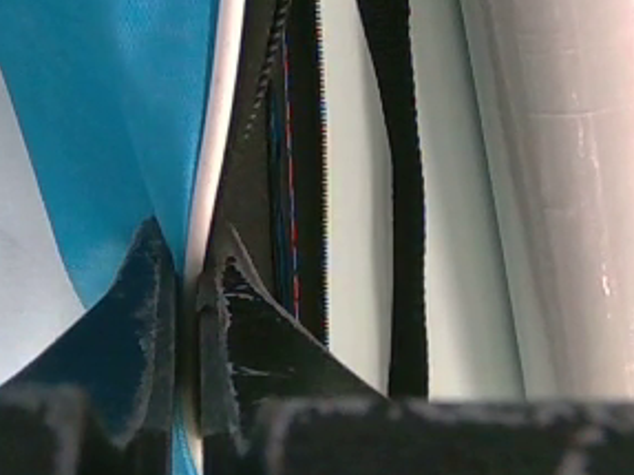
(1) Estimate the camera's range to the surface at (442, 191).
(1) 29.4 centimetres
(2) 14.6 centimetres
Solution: 1
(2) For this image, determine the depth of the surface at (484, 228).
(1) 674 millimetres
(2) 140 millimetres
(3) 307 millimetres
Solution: 3
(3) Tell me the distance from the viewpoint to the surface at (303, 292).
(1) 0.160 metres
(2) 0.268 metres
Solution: 2
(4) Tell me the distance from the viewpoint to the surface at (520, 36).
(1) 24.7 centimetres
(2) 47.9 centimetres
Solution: 1
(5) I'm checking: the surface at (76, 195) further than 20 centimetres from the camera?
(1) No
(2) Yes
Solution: 1
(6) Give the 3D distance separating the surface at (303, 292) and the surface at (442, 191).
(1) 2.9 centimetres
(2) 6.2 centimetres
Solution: 2
